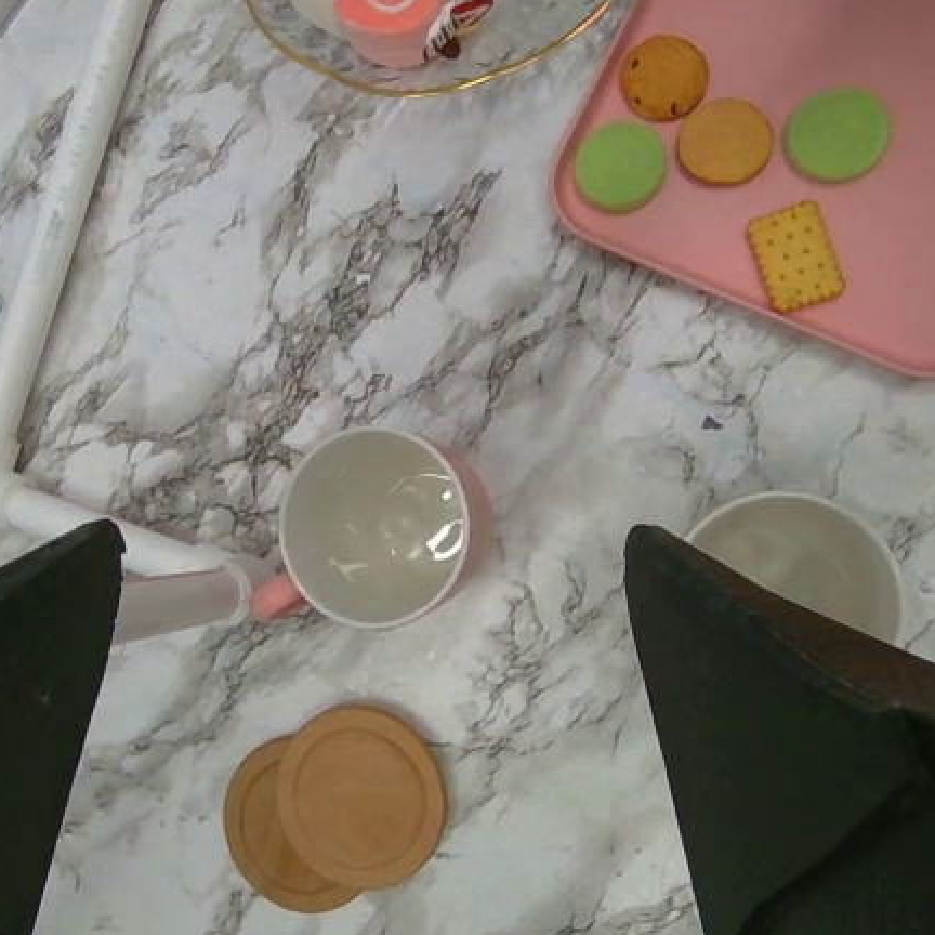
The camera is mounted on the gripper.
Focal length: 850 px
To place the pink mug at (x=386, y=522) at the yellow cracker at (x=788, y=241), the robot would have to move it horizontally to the right in the image.
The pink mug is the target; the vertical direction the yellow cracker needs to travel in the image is down.
